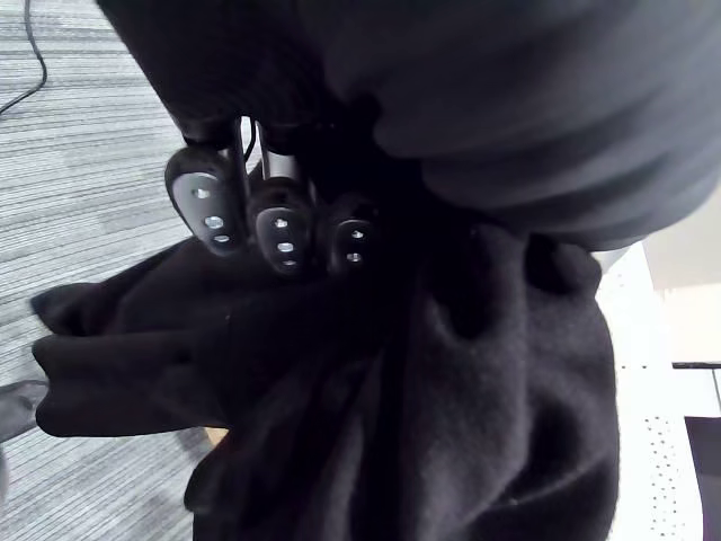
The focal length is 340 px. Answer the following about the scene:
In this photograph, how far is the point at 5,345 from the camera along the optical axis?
500 mm

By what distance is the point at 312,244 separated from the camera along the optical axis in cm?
10.3

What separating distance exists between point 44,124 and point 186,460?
63.0 centimetres

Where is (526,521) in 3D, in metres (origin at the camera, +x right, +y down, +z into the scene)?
(0.028, 0.043, 0.061)

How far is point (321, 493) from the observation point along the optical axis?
64mm

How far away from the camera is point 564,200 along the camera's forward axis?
65 mm

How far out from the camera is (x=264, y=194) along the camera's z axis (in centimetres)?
9.1

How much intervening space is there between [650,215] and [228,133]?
0.313 ft

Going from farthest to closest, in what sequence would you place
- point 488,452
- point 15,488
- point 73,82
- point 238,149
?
1. point 73,82
2. point 15,488
3. point 238,149
4. point 488,452

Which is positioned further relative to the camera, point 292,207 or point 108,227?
point 108,227

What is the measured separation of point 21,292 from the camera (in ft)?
1.71

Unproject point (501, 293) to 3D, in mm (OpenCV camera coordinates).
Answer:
(26, 2, 66)

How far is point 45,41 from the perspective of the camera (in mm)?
583

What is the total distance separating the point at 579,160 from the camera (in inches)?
2.27

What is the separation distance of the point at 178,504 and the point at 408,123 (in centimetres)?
75.6

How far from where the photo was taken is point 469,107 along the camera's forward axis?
5.5 centimetres

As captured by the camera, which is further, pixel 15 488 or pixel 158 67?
pixel 15 488

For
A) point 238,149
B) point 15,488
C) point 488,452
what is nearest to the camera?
point 488,452

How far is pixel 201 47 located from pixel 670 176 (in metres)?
0.09

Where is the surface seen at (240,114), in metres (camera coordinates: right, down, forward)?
(-0.029, -0.038, 0.077)

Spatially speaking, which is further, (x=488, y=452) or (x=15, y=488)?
(x=15, y=488)

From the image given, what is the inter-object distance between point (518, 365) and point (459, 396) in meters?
0.01

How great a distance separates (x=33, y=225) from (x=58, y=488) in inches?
16.18
